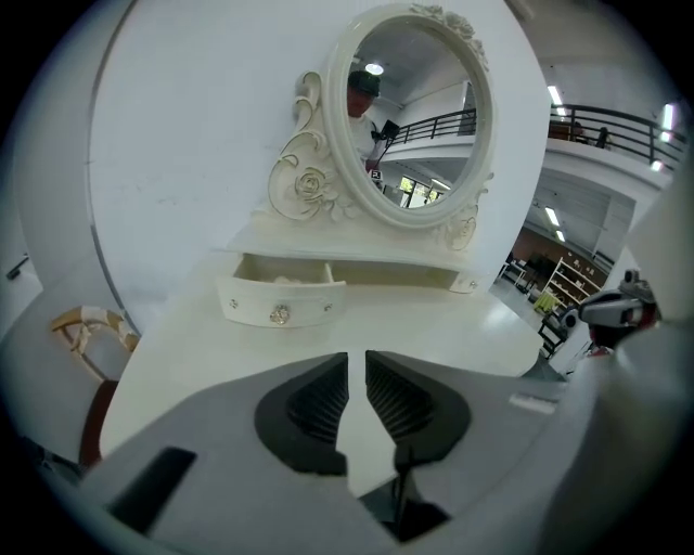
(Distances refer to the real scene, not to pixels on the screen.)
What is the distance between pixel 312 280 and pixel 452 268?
15.86 inches

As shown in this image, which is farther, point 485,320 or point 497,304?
point 497,304

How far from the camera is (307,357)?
8.27 inches

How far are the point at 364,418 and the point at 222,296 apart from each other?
244 mm

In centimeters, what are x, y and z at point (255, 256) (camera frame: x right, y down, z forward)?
(-16.7, -3.5, 26.6)

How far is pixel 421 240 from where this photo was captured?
49.2 centimetres

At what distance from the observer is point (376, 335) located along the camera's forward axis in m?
0.278

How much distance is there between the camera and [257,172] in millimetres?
314

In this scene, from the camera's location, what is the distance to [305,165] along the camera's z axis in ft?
0.977

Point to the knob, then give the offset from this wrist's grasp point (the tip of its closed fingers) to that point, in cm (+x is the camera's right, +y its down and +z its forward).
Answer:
(279,314), offset (-11.0, 0.3, 11.4)

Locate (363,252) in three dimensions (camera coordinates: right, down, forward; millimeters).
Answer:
(29, -50, 334)

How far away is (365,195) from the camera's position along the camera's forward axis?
0.362 metres

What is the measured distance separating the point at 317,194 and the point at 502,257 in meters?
1.104

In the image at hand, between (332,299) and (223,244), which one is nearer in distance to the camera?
(332,299)

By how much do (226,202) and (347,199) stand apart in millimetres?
299

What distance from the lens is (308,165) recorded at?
29.9 cm

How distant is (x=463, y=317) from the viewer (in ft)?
1.302

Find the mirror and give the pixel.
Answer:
(419, 119)

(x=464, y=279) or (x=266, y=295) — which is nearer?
(x=266, y=295)
